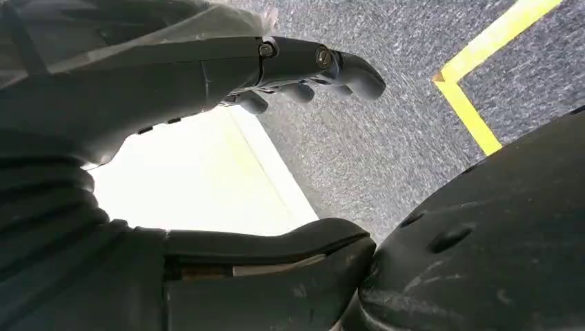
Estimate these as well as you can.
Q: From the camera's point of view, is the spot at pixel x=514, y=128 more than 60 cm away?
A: no
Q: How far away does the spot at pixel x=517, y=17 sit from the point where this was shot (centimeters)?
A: 37.4 cm
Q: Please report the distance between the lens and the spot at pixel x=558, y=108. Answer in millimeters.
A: 385 mm
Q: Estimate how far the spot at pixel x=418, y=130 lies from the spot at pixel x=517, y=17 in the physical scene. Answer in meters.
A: 0.235 m
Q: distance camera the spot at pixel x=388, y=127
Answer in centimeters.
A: 62.7 cm
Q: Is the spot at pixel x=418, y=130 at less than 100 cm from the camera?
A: yes
